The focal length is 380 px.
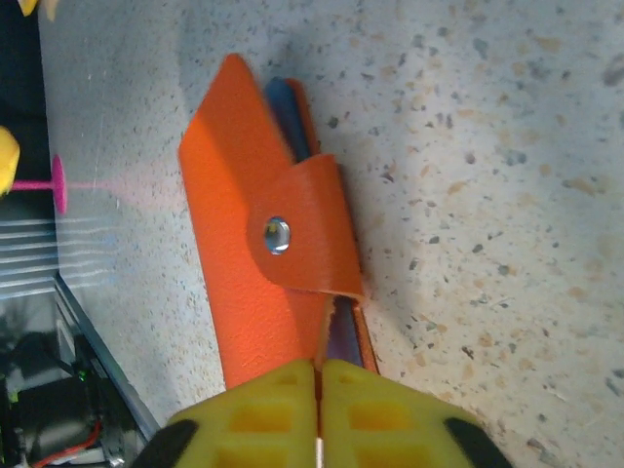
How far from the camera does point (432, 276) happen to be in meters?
0.086

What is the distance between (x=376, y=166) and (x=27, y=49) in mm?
650

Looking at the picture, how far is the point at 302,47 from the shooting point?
0.112 metres

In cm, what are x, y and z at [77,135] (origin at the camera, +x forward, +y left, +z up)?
(36.9, 23.0, 10.0)

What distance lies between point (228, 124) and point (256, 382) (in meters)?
0.072

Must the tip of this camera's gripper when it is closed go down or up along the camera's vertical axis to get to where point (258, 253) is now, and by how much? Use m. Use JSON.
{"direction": "up", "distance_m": 0.030}

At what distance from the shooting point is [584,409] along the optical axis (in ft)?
0.215

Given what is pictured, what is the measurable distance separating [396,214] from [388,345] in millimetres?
34

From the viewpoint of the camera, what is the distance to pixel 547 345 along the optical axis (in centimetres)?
6.9

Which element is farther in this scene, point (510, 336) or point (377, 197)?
point (377, 197)

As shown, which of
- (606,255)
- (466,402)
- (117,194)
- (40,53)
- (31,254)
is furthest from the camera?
(31,254)

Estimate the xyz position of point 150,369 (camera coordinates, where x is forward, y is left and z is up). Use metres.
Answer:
(0.254, 0.109, -0.088)

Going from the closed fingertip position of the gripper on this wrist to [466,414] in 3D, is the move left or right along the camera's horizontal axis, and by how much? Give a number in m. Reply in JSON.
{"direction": "right", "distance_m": 0.025}

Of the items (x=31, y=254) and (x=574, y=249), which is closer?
(x=574, y=249)

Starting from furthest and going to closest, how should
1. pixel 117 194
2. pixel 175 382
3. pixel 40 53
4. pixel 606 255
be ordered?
pixel 40 53 → pixel 117 194 → pixel 175 382 → pixel 606 255

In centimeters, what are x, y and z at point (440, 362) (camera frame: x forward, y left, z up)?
(8.7, -2.9, -2.8)

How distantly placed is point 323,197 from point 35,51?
649 millimetres

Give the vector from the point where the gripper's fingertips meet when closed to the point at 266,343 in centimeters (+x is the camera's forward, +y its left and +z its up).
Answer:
(1.9, 1.5, 0.4)

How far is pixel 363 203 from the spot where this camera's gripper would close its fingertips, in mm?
46

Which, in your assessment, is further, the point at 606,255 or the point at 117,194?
the point at 117,194

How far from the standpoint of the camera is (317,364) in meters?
0.085

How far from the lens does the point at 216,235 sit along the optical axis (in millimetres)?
127

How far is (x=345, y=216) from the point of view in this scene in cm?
9.2

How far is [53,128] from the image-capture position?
0.478 meters

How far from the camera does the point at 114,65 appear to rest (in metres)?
0.255

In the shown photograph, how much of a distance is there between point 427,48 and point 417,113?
14 mm

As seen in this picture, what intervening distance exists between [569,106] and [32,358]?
2.426 ft
